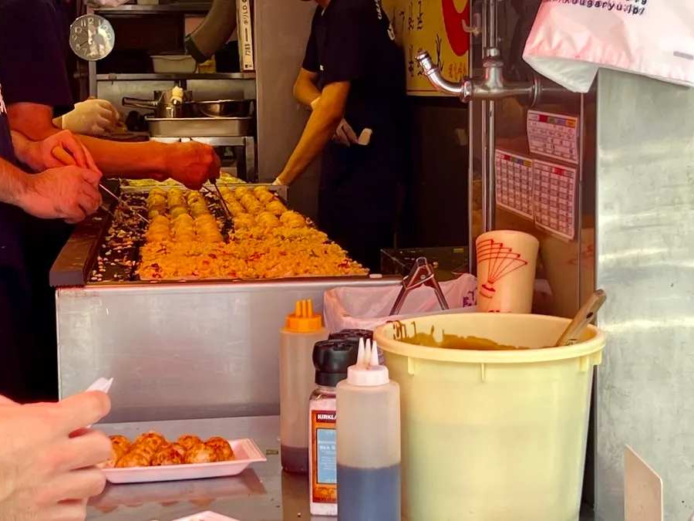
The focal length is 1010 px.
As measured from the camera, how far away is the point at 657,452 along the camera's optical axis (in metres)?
1.34

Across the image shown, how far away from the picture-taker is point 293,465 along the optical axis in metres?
1.43

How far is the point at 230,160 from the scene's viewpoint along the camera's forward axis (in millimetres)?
6273

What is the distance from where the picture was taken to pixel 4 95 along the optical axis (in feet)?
9.90

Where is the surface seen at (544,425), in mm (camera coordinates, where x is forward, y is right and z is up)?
(1149, 224, -187)

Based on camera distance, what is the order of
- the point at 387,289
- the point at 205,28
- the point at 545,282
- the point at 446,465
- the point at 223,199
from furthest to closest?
the point at 205,28 → the point at 223,199 → the point at 387,289 → the point at 545,282 → the point at 446,465

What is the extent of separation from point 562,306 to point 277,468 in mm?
471

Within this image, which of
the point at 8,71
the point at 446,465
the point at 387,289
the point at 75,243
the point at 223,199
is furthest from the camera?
the point at 223,199

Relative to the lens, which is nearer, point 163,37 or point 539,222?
point 539,222

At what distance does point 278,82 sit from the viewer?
5793 mm

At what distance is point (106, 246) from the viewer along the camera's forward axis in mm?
2664

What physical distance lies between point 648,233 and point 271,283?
855mm

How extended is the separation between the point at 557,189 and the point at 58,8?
86.7 inches

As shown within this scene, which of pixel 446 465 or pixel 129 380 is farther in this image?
pixel 129 380

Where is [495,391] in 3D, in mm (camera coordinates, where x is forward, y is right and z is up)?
(1129, 166, -146)

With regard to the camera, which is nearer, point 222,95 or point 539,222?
point 539,222

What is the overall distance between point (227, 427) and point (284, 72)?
4.36 metres

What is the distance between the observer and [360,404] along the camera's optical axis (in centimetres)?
111

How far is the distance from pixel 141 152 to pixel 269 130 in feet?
8.41

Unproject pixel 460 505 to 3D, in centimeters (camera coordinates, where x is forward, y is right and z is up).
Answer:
(116, 13, -28)

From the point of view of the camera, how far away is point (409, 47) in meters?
4.73

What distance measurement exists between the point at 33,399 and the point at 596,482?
186 centimetres

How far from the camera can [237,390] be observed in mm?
1917
